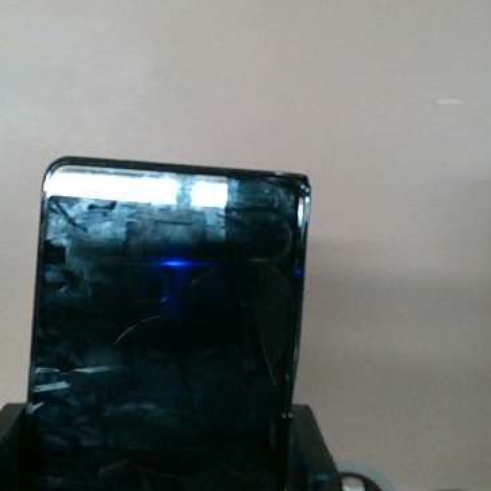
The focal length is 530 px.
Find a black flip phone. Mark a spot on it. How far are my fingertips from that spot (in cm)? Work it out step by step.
Where the fingertips would meet: at (161, 426), depth ≈ 16.4 cm
Black flip phone: at (167, 321), depth ≈ 14.1 cm
Forward = object depth − fingertip depth = 14.1 − 16.4 = -2.3 cm
Right of the fingertips ≈ 0.3 cm
Down from the fingertips ≈ -3.7 cm
Distance = √(forward² + right² + down²) = √((-2.3)² + 0.3² + (-3.7)²) = 4.4 cm
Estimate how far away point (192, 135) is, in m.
0.33
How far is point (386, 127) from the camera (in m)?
0.34
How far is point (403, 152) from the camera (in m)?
0.34
